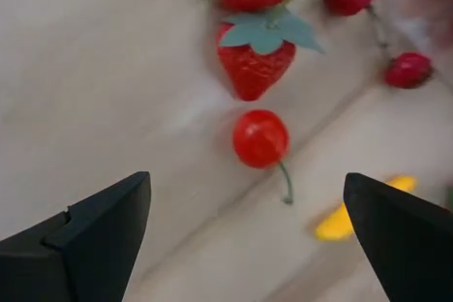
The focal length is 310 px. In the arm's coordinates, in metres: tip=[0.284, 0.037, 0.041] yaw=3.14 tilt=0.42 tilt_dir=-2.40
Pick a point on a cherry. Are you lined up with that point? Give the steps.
Cherry: at (260, 139)
Where the gripper would land: (214, 165)
Error right in the picture ≈ 0.015 m
Error up in the picture ≈ 0.013 m
Picture right, in the arm's axes = (cos(yaw), sin(yaw)) = (cos(3.14), sin(3.14)) = (-1.000, 0.002)
Picture up, in the arm's axes = (-sin(yaw), cos(yaw)) = (-0.002, -1.000)
Move = error right * picture right + error up * picture up = 0.015 * (-1.000, 0.002) + 0.013 * (-0.002, -1.000) = (-0.015, -0.013) m
Goal = tip + move = (0.284, 0.037) + (-0.015, -0.013) = (0.269, 0.024) m
Distance to move = sqrt((-0.015)^2 + (-0.013)^2) = 0.01985 m
Lined up (within 0.02 m)? 0.01985 < 0.02, so yes
